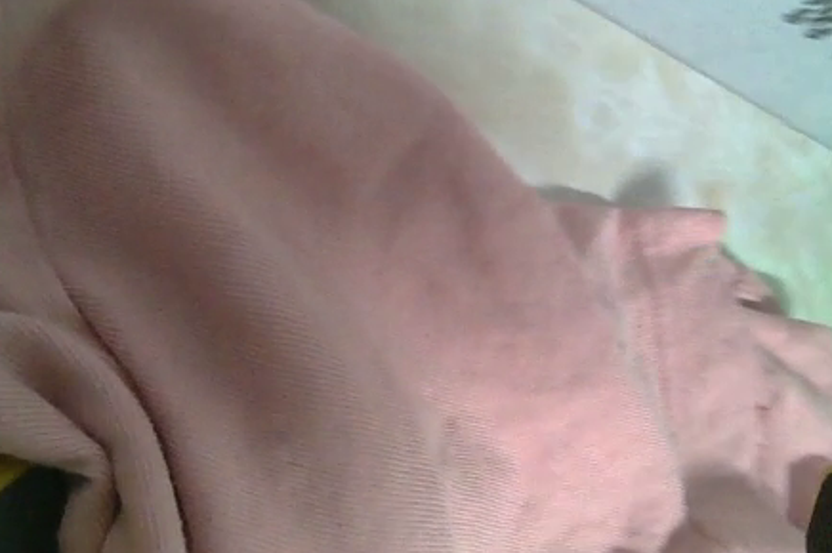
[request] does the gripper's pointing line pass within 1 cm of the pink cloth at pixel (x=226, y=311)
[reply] nope
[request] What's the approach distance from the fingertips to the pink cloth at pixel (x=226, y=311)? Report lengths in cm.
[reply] 2.1 cm
